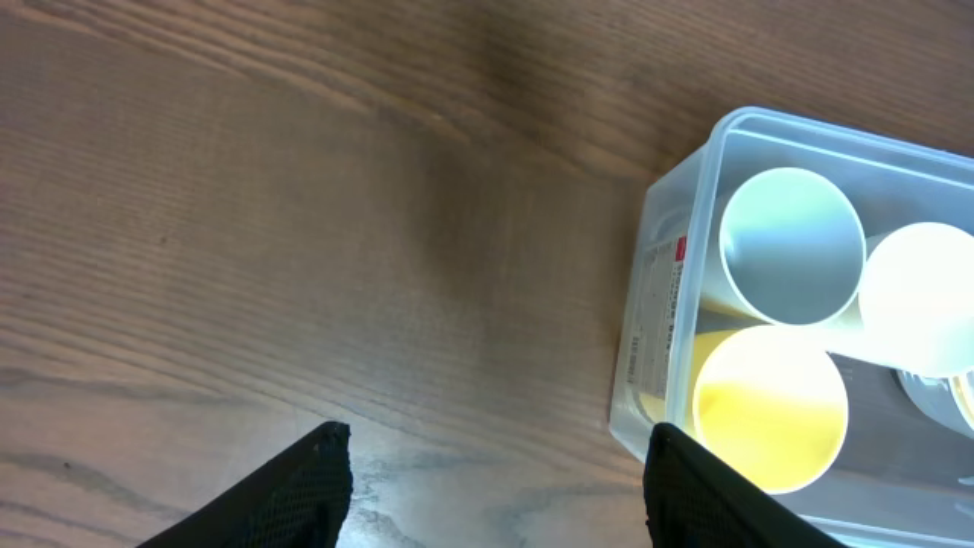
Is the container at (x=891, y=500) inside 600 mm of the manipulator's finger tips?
yes
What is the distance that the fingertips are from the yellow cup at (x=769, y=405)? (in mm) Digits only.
205
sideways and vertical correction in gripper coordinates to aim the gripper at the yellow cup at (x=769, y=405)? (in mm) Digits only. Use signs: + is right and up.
139, -92
